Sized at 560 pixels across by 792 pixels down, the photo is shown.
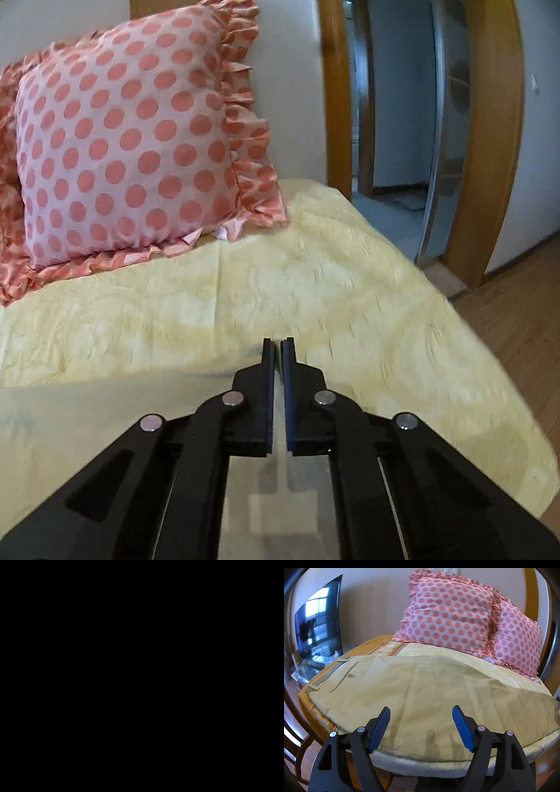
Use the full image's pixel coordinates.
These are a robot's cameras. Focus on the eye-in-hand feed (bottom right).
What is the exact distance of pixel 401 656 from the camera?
310mm

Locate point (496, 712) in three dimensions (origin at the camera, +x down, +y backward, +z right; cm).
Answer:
(7.0, -18.2, 16.3)

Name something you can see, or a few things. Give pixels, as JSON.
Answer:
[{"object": "TV", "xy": [318, 625]}]

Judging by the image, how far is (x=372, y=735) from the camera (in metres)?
0.066

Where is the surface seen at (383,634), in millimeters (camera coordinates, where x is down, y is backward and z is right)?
(-305, -628, -254)

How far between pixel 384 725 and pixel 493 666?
464mm

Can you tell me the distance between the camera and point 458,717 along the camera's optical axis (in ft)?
0.318

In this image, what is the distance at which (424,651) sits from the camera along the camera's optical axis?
39.6cm

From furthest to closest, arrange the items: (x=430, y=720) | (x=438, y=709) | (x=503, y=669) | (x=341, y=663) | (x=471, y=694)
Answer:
(x=503, y=669), (x=341, y=663), (x=471, y=694), (x=438, y=709), (x=430, y=720)

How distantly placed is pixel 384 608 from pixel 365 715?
65.7 cm

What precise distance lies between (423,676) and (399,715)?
120 millimetres

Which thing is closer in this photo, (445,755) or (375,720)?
(375,720)

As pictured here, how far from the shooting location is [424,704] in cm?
18.9

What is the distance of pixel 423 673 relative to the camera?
0.856 ft

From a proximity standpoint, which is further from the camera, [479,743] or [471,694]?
[471,694]

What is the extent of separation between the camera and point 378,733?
2.92 inches

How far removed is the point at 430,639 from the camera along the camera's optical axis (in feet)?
1.523

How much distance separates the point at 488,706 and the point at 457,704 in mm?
75
